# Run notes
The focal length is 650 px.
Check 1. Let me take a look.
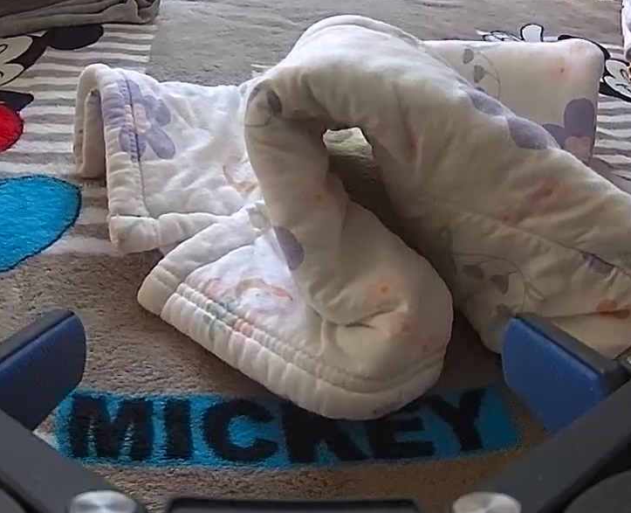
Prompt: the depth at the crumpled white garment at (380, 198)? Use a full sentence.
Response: By my estimate, the crumpled white garment at (380, 198) is 0.260 meters from the camera.

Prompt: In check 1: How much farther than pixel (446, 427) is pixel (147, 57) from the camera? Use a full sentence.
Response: Compared with pixel (446, 427), pixel (147, 57) is farther from the lens by 0.224 meters.

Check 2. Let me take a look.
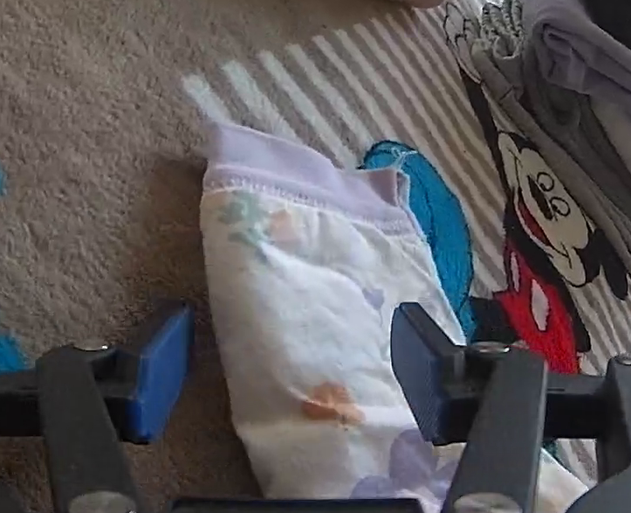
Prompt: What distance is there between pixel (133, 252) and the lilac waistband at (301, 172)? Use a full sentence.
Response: The Euclidean distance from pixel (133, 252) to the lilac waistband at (301, 172) measures 0.057 meters.

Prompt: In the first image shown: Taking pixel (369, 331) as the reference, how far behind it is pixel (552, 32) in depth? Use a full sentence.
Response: Pixel (552, 32) is more remote from the camera than pixel (369, 331) by 0.386 meters.

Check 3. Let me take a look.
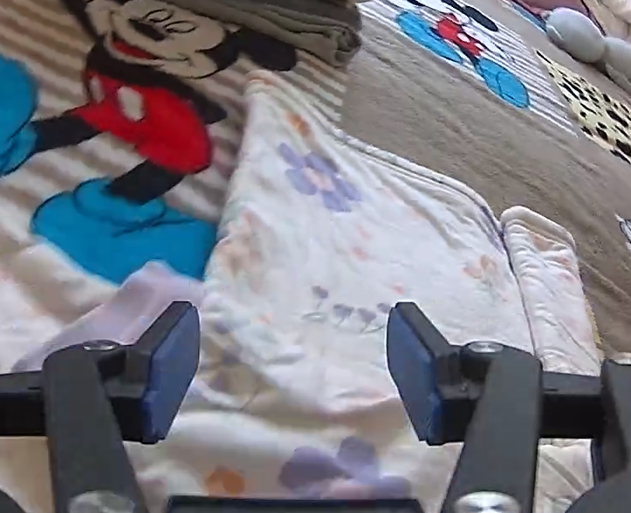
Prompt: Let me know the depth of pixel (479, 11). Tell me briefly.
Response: The distance between the lens and pixel (479, 11) is 0.950 meters.

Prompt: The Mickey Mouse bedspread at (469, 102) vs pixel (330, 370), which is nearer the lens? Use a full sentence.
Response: Looking at the Mickey Mouse bedspread at (469, 102) and pixel (330, 370), what sits nearer the lens is pixel (330, 370).

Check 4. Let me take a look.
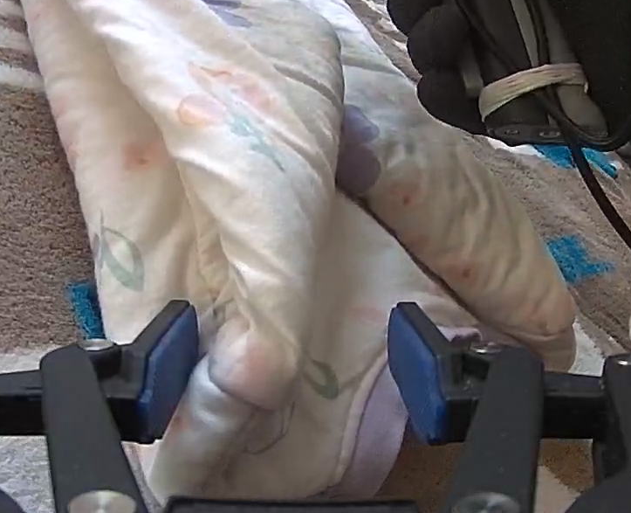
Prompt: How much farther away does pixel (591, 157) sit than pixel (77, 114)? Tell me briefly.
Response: The extra depth of pixel (591, 157) over pixel (77, 114) is 0.381 meters.

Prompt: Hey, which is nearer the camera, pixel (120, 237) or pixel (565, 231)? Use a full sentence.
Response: Comparing pixel (120, 237) and pixel (565, 231), the smaller distance from the camera belongs to pixel (120, 237).

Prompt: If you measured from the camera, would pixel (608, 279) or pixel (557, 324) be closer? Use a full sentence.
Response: Measured from the camera, the closer of pixel (608, 279) and pixel (557, 324) is pixel (557, 324).

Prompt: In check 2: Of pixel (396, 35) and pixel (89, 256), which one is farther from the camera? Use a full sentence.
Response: Out of pixel (89, 256) and pixel (396, 35), the one further from the camera is pixel (396, 35).

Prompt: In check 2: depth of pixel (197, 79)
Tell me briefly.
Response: Pixel (197, 79) appears at a camera distance of 0.205 meters.

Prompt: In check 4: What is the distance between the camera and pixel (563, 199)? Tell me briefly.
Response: Measured from the camera, pixel (563, 199) is 0.441 meters away.

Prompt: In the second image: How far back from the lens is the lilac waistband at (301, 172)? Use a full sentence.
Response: The range from the camera to the lilac waistband at (301, 172) is 0.191 meters.

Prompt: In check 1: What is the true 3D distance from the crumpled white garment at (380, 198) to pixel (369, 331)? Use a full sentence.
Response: The direct distance between the crumpled white garment at (380, 198) and pixel (369, 331) works out to 0.057 meters.

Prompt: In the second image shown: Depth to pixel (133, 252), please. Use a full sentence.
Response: The estimated depth of pixel (133, 252) from the camera is 0.161 meters.

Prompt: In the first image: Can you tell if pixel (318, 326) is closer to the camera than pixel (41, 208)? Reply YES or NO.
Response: YES

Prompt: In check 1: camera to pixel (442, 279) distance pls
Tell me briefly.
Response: Looking through the camera, pixel (442, 279) is about 0.260 meters away.

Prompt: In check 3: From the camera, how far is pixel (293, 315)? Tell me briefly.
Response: The camera depth at pixel (293, 315) is 0.286 meters.

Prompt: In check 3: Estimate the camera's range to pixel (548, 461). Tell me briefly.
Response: The z-distance from the camera to pixel (548, 461) is 0.257 meters.

